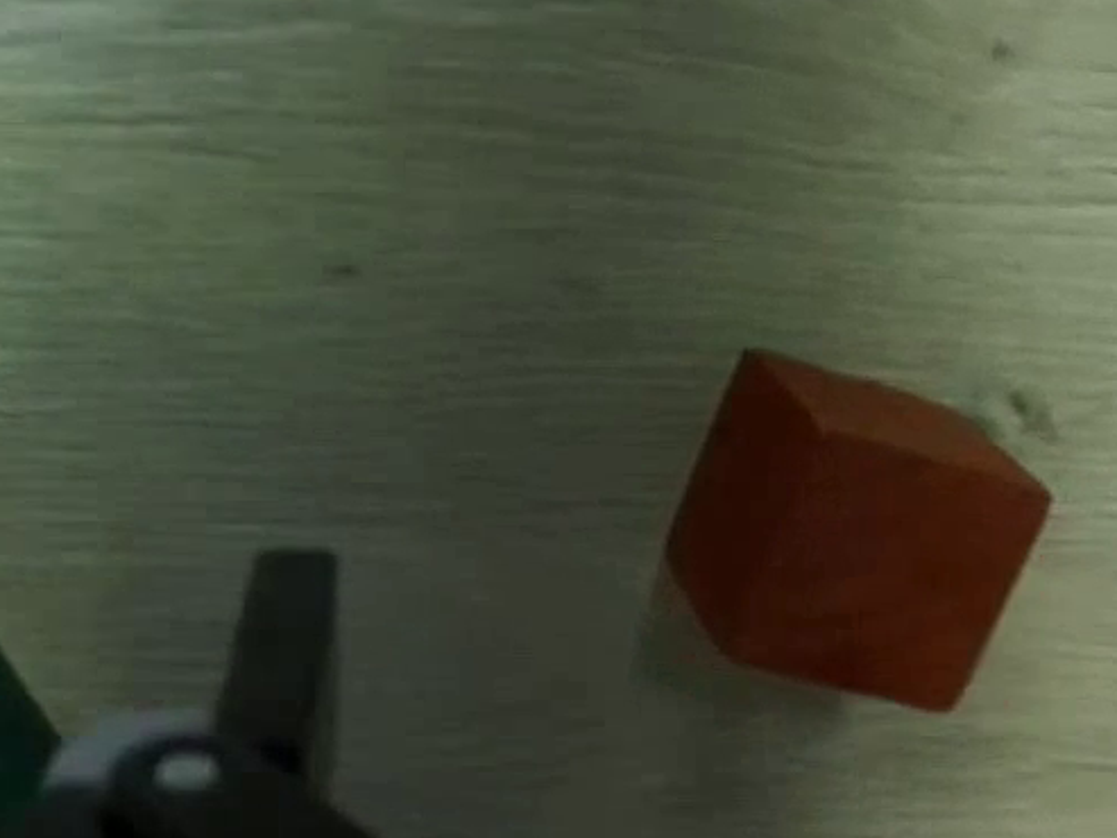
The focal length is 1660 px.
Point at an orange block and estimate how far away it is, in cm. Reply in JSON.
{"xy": [862, 517], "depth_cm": 24.6}
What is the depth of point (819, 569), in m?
0.248
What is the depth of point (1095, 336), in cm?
28.5
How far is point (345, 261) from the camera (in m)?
0.262
